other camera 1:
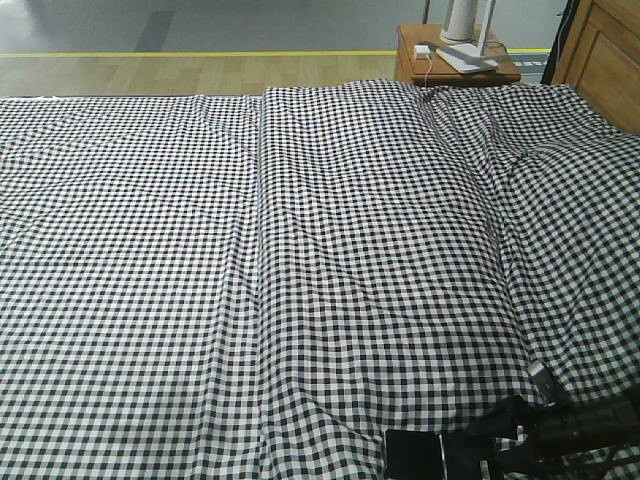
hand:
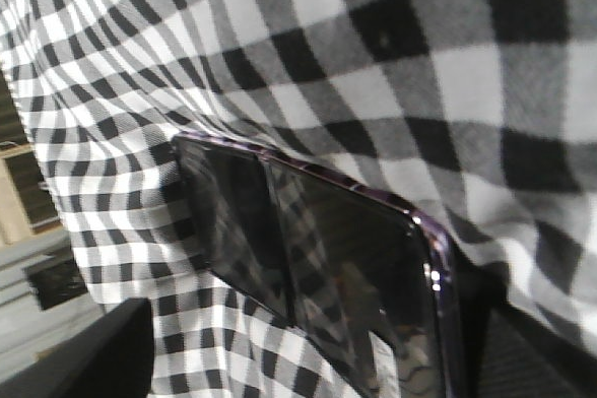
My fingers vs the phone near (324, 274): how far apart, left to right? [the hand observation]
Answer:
Right: 3 mm
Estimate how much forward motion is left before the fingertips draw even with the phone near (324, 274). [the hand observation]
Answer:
About 38 mm
